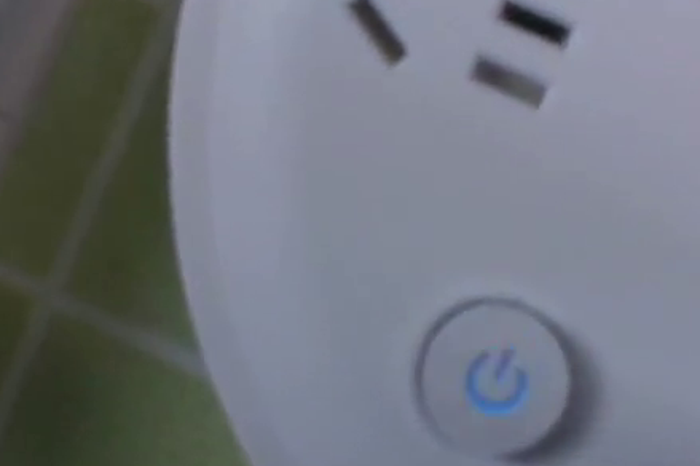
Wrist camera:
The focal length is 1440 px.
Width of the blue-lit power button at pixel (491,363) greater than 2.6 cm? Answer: No.
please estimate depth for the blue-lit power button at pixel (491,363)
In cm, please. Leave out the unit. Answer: 14.2
